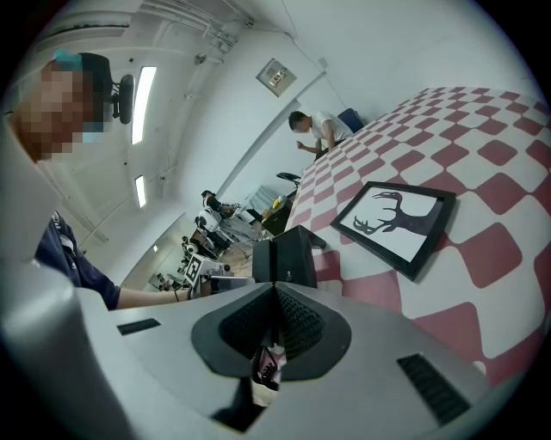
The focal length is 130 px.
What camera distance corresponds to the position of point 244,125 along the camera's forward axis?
7.134ft

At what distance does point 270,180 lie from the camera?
291.3 cm

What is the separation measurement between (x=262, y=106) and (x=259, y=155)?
3.185 ft

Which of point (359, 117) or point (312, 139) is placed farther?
point (312, 139)

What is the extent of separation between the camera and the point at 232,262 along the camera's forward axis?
303.7 centimetres

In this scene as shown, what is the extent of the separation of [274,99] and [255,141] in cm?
89.4

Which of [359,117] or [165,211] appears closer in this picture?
[359,117]

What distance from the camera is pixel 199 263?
25.6 cm

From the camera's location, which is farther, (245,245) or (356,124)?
(245,245)

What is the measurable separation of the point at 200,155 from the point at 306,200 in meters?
3.464

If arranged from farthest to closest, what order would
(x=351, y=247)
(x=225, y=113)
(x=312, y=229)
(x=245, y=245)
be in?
(x=245, y=245)
(x=225, y=113)
(x=312, y=229)
(x=351, y=247)

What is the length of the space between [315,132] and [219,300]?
68.11 inches

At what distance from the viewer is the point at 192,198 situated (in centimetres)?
404.7

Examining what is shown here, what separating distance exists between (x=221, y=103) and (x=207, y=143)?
0.980 meters

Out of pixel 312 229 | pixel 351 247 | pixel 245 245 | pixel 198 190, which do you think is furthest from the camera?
pixel 198 190

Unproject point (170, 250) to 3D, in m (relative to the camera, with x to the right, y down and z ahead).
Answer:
(-4.041, 1.208, 4.189)

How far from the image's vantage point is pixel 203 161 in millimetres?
2952

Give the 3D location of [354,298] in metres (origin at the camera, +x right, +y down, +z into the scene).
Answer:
(0.115, 0.115, 0.155)

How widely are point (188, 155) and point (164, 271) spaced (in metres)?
4.178

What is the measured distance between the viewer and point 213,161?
2888 mm

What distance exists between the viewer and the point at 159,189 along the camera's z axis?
3.486 m

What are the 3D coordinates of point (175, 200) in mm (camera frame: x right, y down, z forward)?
(-3823, -721, 4245)

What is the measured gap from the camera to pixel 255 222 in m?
3.861
